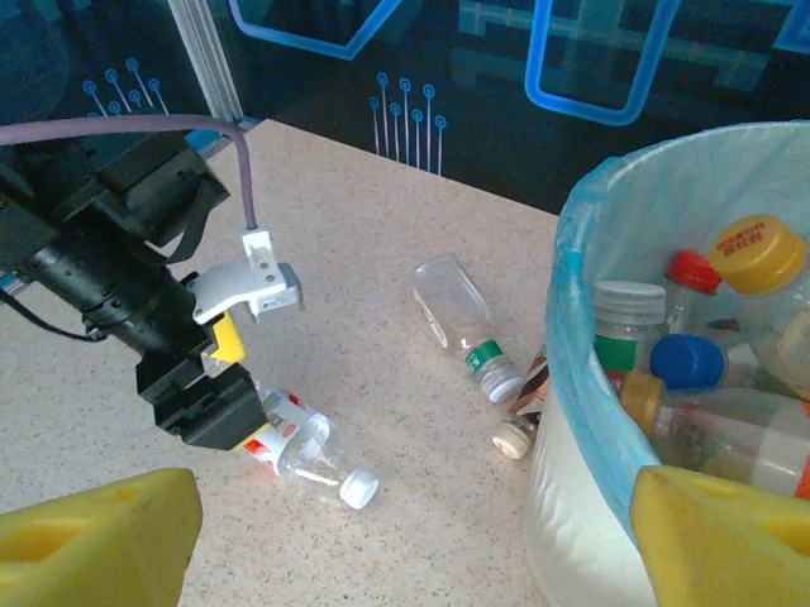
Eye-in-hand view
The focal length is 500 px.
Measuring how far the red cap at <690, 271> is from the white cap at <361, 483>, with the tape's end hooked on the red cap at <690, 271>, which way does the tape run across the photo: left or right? left
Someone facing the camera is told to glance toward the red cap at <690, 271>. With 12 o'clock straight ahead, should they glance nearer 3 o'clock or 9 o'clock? 9 o'clock
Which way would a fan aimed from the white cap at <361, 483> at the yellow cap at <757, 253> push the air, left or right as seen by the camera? right
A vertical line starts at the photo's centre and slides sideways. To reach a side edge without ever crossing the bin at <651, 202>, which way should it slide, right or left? left
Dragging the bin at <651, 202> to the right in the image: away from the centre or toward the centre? away from the centre
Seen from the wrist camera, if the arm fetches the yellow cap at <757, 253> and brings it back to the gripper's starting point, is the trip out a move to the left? no
